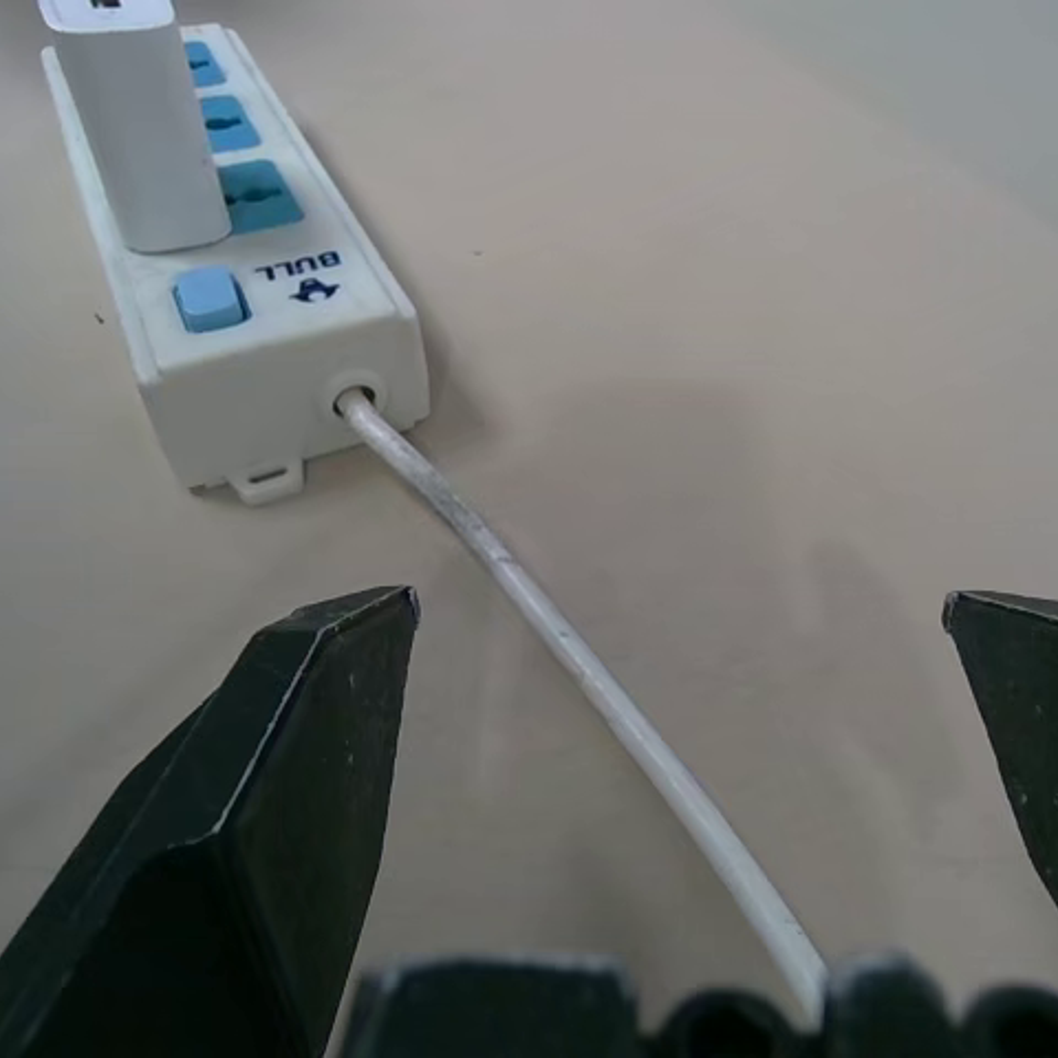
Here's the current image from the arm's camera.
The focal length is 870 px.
Tapping the pale blue switch on its right edge sends it which way, away from the centre or toward the centre of the image?
Answer:
away from the centre
If the right half of the photo were blacked out, could you still see the white charger?
Answer:
yes
